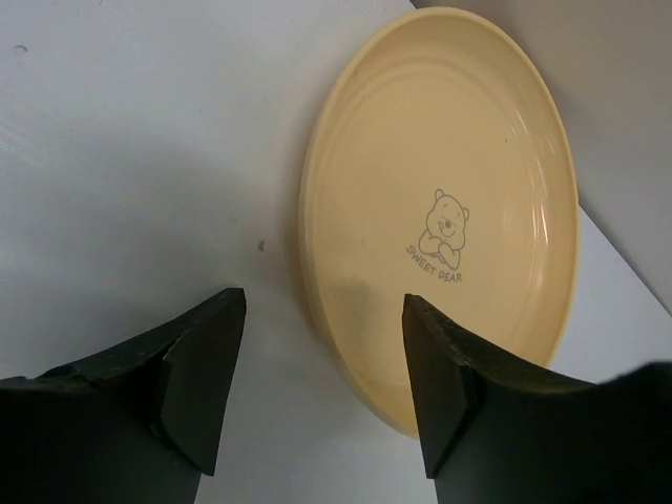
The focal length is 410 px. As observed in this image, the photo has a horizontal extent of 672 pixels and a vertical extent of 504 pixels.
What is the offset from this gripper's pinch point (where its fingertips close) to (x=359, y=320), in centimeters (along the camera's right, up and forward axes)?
(1.6, -1.0, 2.0)

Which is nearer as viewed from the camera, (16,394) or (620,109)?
(16,394)

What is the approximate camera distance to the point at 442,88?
0.197 m

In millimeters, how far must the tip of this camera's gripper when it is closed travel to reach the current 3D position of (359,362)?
36

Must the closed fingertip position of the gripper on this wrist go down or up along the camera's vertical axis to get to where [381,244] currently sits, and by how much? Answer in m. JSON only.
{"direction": "up", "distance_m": 0.022}

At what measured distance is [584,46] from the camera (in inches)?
7.83

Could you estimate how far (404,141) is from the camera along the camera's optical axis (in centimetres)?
19.0

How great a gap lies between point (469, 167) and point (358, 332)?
11.1cm

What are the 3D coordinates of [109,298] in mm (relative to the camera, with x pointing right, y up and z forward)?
(-67, -13, 121)

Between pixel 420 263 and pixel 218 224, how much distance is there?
3.94 inches

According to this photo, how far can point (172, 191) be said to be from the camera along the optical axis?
133mm

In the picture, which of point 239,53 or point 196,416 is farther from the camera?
point 239,53

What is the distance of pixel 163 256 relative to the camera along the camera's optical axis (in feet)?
0.432

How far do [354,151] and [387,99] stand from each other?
3.0 centimetres

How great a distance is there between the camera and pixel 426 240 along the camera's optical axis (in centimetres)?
20.2

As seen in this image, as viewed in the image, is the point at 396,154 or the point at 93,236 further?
the point at 396,154

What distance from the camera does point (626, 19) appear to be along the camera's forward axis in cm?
18.0

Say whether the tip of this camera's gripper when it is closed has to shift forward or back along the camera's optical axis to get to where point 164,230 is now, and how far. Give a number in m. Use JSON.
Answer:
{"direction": "back", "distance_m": 0.018}

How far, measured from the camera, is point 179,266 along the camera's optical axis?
0.445 ft

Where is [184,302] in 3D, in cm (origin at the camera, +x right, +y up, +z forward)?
(-5.1, -1.6, 13.7)

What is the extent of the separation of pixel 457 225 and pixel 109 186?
0.161 m

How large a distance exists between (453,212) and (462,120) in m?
0.047

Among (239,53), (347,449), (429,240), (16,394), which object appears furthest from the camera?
(429,240)

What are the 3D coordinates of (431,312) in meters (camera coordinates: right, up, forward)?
(0.028, -0.016, 0.121)

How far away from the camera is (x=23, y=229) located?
0.357 feet

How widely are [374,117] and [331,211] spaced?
0.154ft

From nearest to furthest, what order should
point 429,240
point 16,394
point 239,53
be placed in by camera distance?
point 16,394 < point 239,53 < point 429,240
